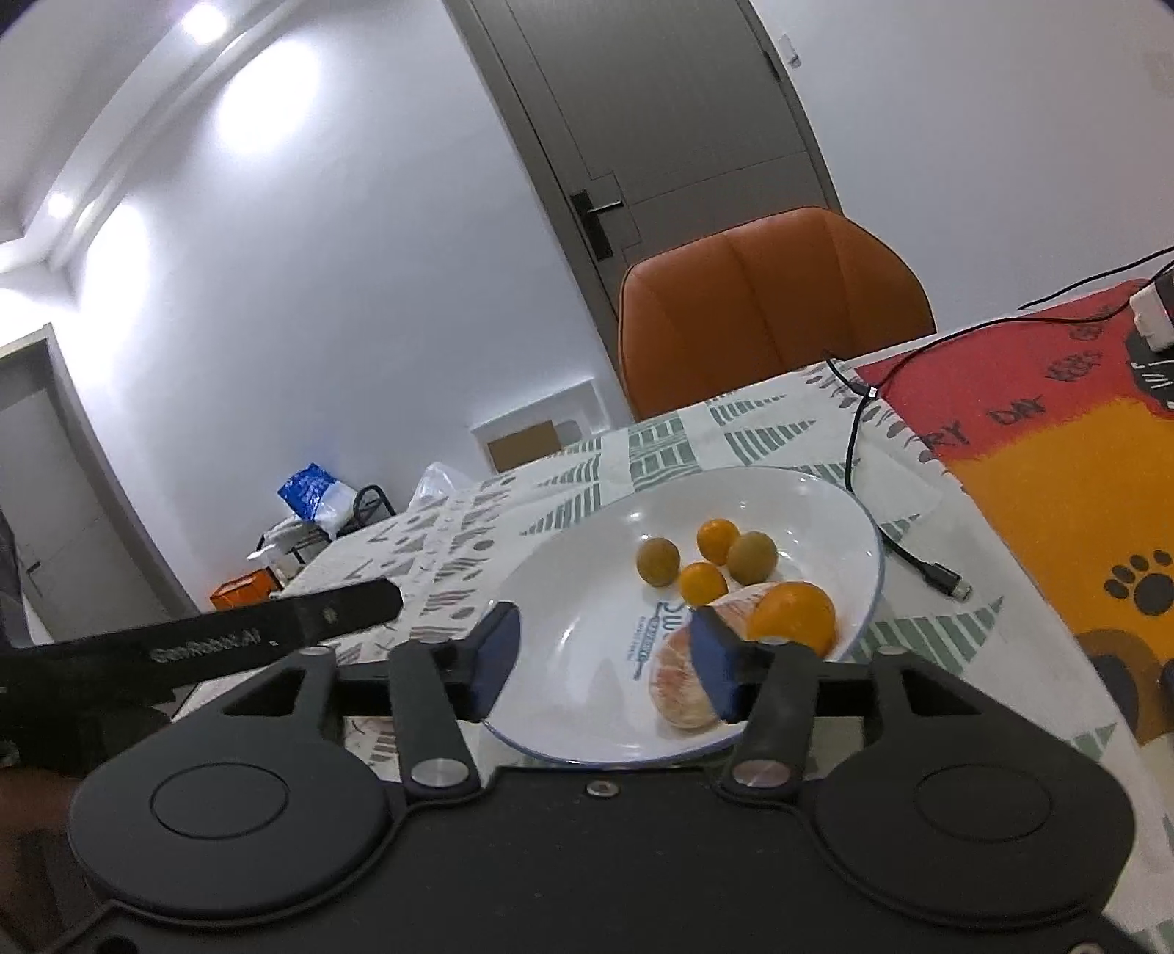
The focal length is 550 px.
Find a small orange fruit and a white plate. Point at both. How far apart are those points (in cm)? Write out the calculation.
Small orange fruit: pixel (698, 581), depth: about 26.7 cm
White plate: pixel (577, 704), depth: about 24.7 cm
Gap across the image: about 8.3 cm
Depth gap = 26.7 - 24.7 = 2.0 cm
Total distance = sqrt(gap across the image^2 + depth gap^2) = sqrt(8.3^2 + 2.0^2) = 8.5 cm
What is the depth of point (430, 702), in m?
0.07
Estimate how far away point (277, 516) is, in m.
2.09
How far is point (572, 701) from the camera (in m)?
0.25
